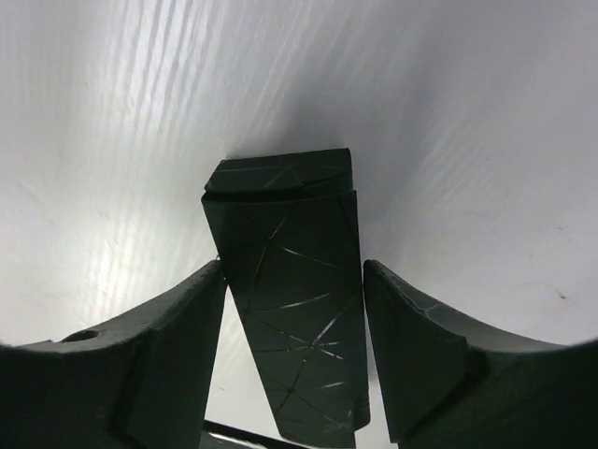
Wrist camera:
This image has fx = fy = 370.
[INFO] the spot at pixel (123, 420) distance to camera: 2.6in
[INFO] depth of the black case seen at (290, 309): 5.8in
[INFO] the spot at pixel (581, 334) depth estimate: 7.8in
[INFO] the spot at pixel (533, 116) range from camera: 5.3in
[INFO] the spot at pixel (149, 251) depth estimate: 7.0in
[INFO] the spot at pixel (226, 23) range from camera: 4.8in
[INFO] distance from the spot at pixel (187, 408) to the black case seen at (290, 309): 2.3in
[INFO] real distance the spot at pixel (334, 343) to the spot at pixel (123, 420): 4.0in
